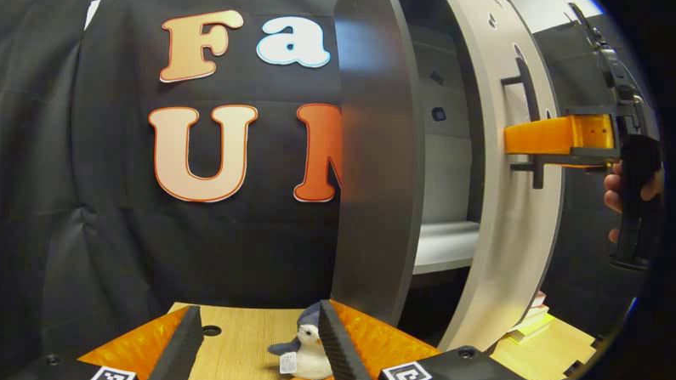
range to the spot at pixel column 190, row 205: 66cm
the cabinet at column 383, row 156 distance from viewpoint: 43cm
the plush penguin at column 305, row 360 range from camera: 40cm
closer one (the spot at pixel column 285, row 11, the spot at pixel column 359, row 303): the spot at pixel column 359, row 303
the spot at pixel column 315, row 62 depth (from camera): 76cm
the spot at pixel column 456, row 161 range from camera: 67cm
